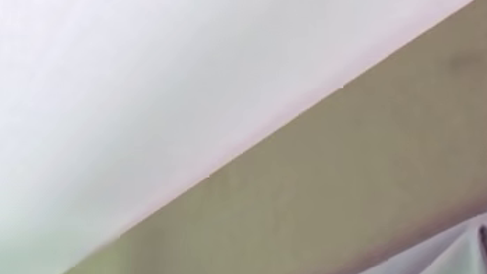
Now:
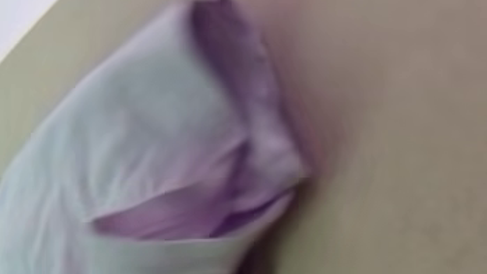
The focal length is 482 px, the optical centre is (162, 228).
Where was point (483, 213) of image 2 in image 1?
out of view
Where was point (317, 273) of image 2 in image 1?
out of view
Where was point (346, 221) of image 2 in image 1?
out of view
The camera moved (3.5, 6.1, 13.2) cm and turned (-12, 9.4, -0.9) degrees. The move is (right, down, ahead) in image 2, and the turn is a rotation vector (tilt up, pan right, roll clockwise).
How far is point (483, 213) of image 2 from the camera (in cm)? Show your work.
Same point in image 1: out of view, so can't triangulate
Estimated depth ≈ 15.8 cm
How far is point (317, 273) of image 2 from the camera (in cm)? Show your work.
Same point in image 1: out of view, so can't triangulate
Estimated depth ≈ 22.2 cm
